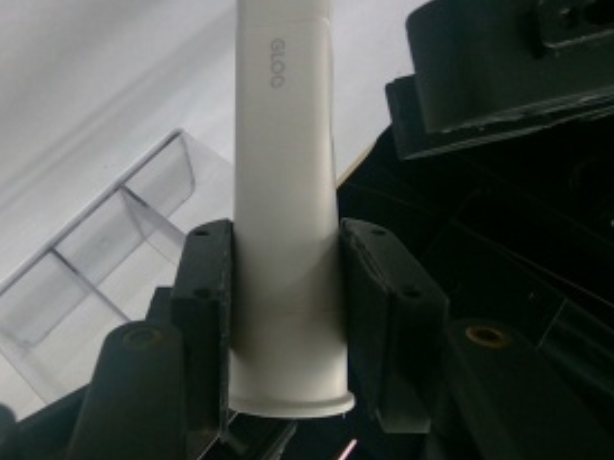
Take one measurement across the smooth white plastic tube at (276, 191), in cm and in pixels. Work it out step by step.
Physical size ≈ 1.8 cm
Edge pixels: (236, 191), (335, 191)
Apparent size = 335 - 236 = 99 px
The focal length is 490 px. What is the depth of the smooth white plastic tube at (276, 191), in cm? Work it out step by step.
Distance = focal length * physical size / apparent size = 490 * 1.8 / 99 = 8.9 cm
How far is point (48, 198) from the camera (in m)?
0.193
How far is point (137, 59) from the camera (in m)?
0.186
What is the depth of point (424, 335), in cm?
6.5
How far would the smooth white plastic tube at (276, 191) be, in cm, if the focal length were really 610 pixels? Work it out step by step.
Distance = focal length * physical size / apparent size = 610 * 1.8 / 99 = 11.1 cm
